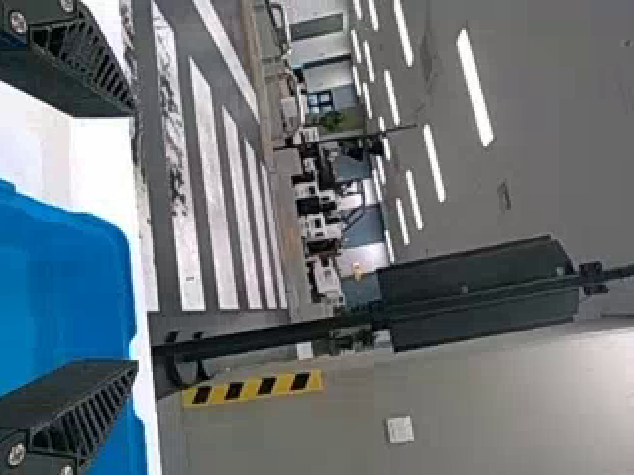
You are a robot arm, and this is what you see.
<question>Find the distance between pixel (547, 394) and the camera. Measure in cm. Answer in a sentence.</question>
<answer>The estimated depth of pixel (547, 394) from the camera is 223.2 cm.</answer>
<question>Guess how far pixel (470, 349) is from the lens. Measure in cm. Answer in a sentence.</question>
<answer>The camera is separated from pixel (470, 349) by 239.8 cm.</answer>
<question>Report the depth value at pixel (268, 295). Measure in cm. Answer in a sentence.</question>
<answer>Pixel (268, 295) appears at a camera distance of 530.9 cm.</answer>
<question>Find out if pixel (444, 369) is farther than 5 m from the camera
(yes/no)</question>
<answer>no</answer>
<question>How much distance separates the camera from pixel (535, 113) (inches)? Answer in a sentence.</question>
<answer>Seen from the camera, pixel (535, 113) lies at a depth of 139.7 in.</answer>
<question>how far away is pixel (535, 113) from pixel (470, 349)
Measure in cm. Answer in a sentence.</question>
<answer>As the crow flies, pixel (470, 349) to pixel (535, 113) is 218.7 cm.</answer>
